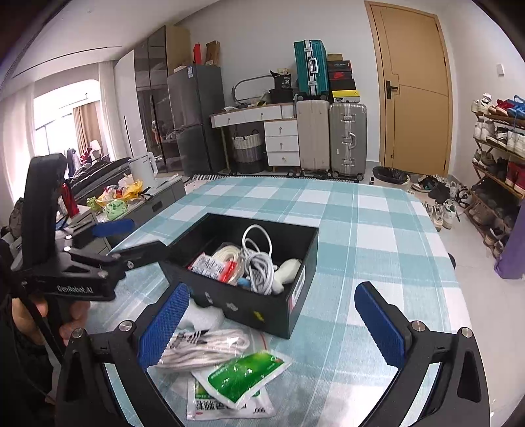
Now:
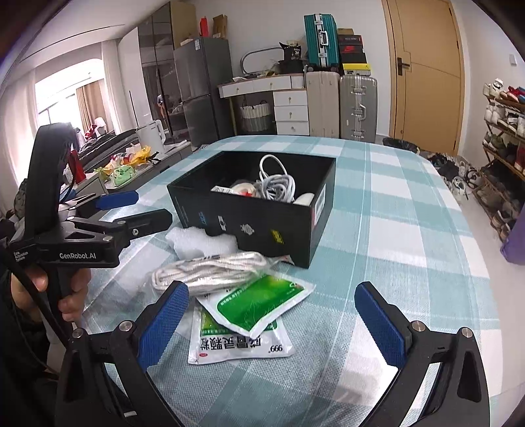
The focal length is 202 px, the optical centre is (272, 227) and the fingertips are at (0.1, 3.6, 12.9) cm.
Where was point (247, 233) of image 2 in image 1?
[232, 309]
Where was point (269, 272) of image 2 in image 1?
[252, 347]
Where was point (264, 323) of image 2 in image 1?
[248, 396]
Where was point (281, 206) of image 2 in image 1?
[261, 297]
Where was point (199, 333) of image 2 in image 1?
[195, 396]
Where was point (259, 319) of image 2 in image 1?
[243, 393]
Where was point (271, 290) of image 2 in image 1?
[254, 364]
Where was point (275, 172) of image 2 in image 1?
[259, 244]
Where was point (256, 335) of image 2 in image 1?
[241, 405]
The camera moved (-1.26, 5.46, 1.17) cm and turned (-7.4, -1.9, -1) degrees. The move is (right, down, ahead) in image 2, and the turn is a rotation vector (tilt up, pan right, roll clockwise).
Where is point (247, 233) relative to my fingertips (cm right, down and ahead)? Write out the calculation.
In image 1: (232, 309)
Lens distortion: too large to triangulate
Depth by eye ≈ 20.0 cm
Right of the camera = (x - centre x) · depth / focal length = (247 - 272) · 20.0 / 202 = -2.5 cm
Down from the camera = (y - centre y) · depth / focal length = (233 - 227) · 20.0 / 202 = 0.6 cm
From the fingertips = (right, down, depth) - fingertips = (-2.5, 0.6, 20.0) - (0.1, 3.6, 12.9) = (-2.6, -3.0, 7.1) cm
If I closed now, would that point be between the fingertips? no
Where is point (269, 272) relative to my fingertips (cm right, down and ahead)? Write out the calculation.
In image 1: (252, 347)
Lens distortion: too large to triangulate
Depth by eye ≈ 19.2 cm
Right of the camera = (x - centre x) · depth / focal length = (269 - 272) · 19.2 / 202 = -0.3 cm
Down from the camera = (y - centre y) · depth / focal length = (272 - 227) · 19.2 / 202 = 4.3 cm
From the fingertips = (right, down, depth) - fingertips = (-0.3, 4.3, 19.2) - (0.1, 3.6, 12.9) = (-0.4, 0.7, 6.3) cm
If I closed now, would that point be between the fingertips? no
